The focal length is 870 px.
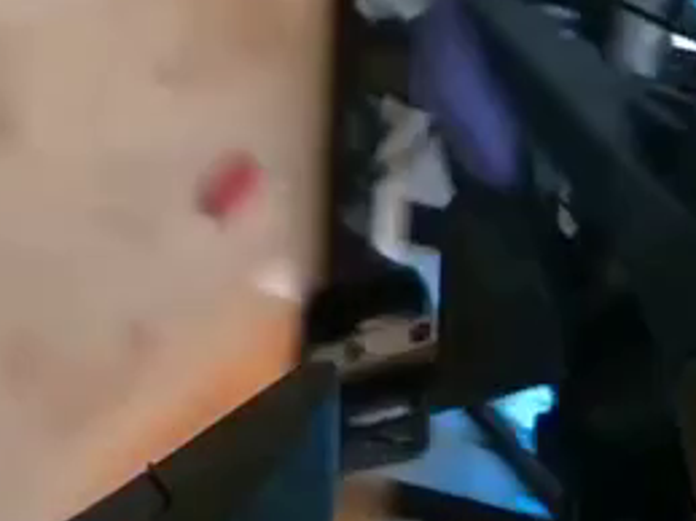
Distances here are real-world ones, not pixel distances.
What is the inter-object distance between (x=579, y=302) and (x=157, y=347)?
31.4 cm

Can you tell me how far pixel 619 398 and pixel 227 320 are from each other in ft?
1.198

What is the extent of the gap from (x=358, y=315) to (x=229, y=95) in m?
0.257

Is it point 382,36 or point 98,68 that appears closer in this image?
point 98,68

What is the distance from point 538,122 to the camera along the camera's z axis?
0.157 meters

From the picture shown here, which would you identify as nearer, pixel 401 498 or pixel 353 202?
pixel 353 202

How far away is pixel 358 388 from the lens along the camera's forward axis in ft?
0.711

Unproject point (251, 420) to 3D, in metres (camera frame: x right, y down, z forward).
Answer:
(-0.009, 0.016, 0.088)

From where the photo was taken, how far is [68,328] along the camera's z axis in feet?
1.287

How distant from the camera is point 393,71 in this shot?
1.924 ft

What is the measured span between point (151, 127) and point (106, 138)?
0.033 metres

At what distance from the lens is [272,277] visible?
574 mm

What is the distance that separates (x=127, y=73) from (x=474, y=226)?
9.95 inches

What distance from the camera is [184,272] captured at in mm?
473

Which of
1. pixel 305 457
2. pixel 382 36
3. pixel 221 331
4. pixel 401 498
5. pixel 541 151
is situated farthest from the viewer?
pixel 401 498

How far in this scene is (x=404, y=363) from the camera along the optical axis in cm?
21.5

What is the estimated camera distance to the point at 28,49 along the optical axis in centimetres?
33.5

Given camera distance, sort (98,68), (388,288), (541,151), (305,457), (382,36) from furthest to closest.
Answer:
(382,36)
(98,68)
(388,288)
(541,151)
(305,457)

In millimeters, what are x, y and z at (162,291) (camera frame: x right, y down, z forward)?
(-93, 16, 457)

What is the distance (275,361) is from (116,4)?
296 mm

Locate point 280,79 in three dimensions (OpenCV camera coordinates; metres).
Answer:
(-0.039, -0.108, 0.525)

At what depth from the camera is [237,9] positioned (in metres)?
0.463

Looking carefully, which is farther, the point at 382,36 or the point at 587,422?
the point at 382,36
